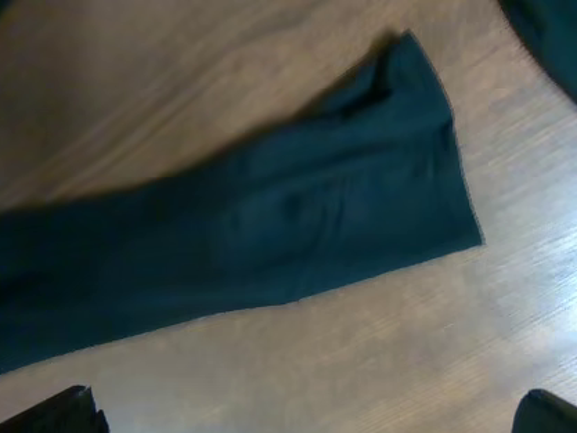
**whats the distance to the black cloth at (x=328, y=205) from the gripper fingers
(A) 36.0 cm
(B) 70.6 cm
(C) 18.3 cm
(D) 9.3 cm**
C

